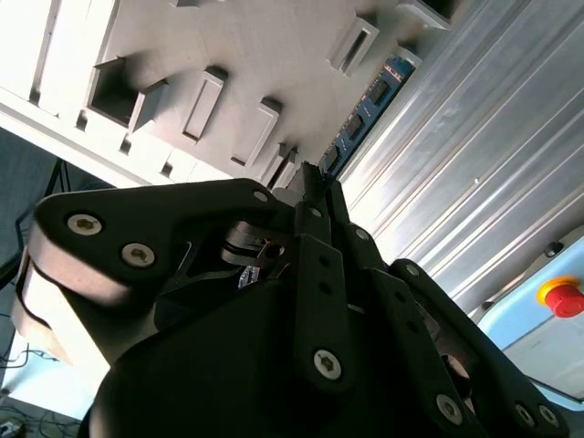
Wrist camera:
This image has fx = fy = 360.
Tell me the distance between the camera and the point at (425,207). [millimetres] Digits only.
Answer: 331
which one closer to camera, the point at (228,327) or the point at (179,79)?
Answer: point at (228,327)
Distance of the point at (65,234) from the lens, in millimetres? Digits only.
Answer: 71
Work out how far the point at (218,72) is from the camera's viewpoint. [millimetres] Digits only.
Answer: 272
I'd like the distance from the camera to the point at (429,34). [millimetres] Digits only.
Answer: 255
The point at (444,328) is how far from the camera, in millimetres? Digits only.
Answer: 106
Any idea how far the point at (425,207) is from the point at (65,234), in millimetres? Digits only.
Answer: 310
